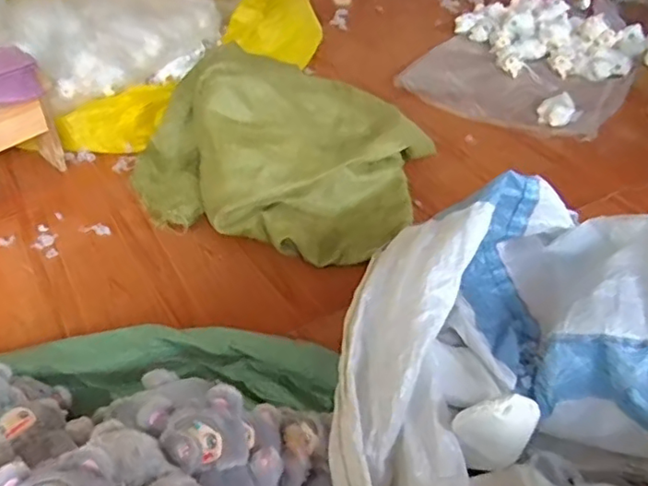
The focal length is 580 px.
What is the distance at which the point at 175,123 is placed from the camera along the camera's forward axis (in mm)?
1404

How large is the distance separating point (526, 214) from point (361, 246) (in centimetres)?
35.0

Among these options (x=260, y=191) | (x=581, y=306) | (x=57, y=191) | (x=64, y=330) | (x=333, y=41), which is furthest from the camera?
(x=333, y=41)

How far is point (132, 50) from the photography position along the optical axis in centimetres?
145.3

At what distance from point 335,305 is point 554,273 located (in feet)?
1.27

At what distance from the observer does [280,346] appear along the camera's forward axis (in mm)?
916

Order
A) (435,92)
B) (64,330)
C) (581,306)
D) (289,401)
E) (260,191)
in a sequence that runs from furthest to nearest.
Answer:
(435,92) → (260,191) → (64,330) → (289,401) → (581,306)

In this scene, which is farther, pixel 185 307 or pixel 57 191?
pixel 57 191

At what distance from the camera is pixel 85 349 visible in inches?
35.55

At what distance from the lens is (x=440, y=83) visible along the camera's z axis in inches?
66.57

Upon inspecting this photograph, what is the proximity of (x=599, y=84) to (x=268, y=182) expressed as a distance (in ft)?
3.37

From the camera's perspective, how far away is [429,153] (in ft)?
4.79

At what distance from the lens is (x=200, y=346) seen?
920mm

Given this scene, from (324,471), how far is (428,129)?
114.6cm

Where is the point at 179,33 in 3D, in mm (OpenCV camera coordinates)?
(-387, -557, 1531)

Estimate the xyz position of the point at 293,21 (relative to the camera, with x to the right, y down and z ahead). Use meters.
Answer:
(-0.093, -0.642, 1.708)

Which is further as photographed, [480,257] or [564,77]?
[564,77]

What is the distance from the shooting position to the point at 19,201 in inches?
49.98

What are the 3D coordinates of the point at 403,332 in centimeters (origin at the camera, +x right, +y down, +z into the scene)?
(10.3, 11.9, 79.2)

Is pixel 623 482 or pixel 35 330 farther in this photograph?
pixel 35 330

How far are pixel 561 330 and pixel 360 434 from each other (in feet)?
1.10

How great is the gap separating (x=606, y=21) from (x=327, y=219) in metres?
1.14

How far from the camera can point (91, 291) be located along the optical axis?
3.622 feet
